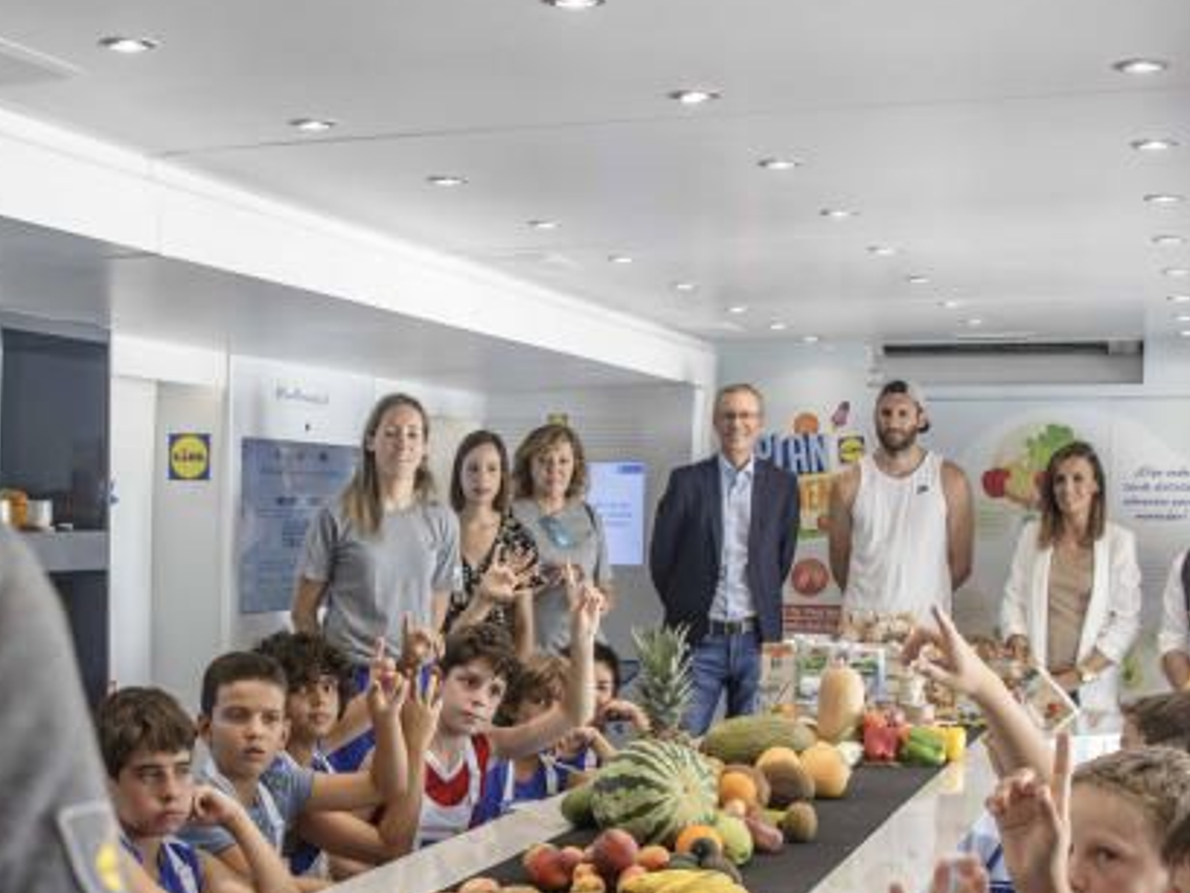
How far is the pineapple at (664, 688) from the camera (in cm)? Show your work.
Edge pixels: (664, 627), (654, 735)
Physical size ≈ 32.2 cm
Size in the image = √((664 − 654)² + (735 − 627)²) = 108 px
Focal length ≈ 2080 px
Distance from the camera = focal length × physical size ÷ size in the image = 2080 × 32.2 ÷ 108 = 620.1 cm
